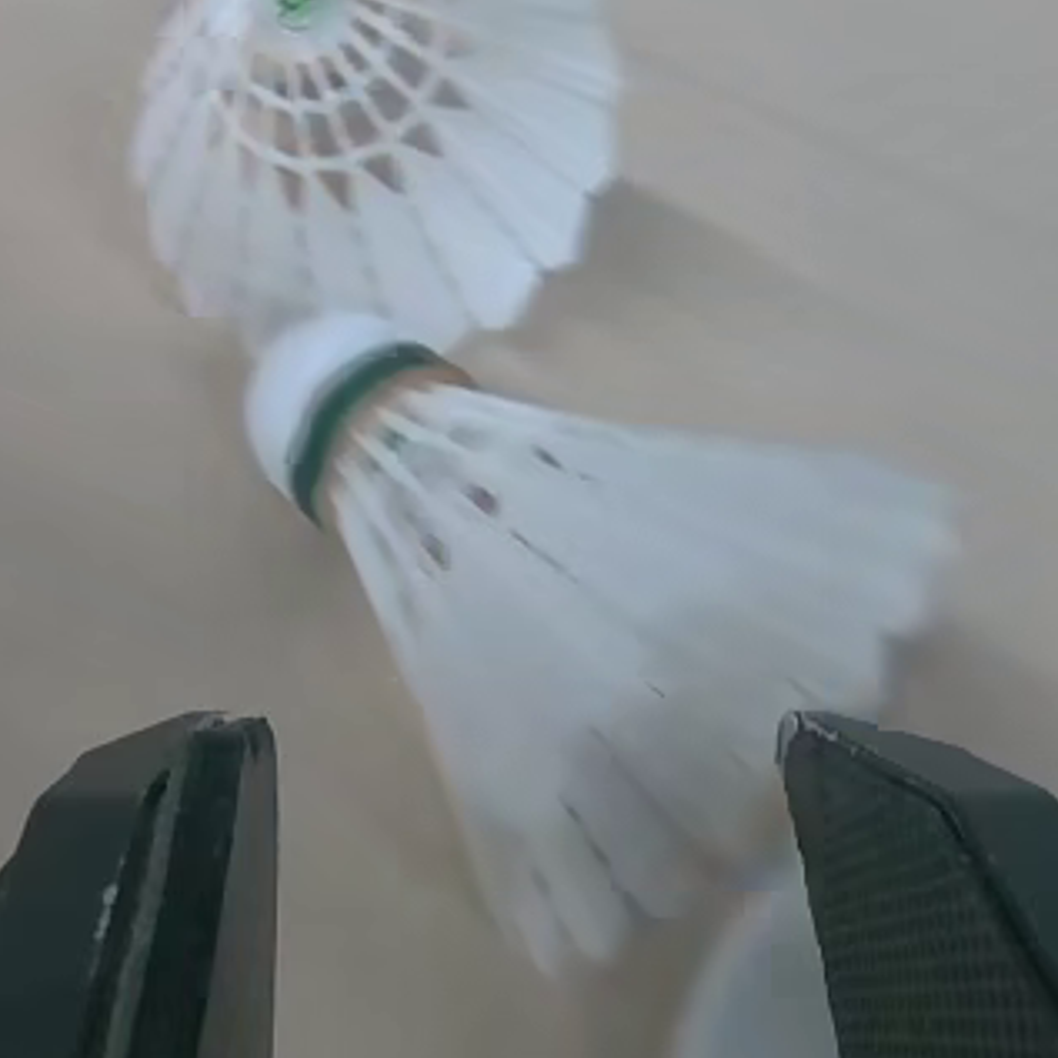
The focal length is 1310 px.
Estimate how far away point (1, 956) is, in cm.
6.6
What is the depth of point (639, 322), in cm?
21.5
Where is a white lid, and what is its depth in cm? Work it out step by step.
Location: (312, 355)
Edges: (254, 451), (354, 313)
Span in pixels = sqrt((354 - 254)^2 + (451 - 313)^2) = 170 px
Physical span ≈ 2.3 cm
Distance from the camera = focal length * physical span / span in pixels = 1310 * 2.3 / 170 = 17.7 cm
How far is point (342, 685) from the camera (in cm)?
15.5
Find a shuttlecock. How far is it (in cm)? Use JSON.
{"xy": [609, 605], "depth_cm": 15.1}
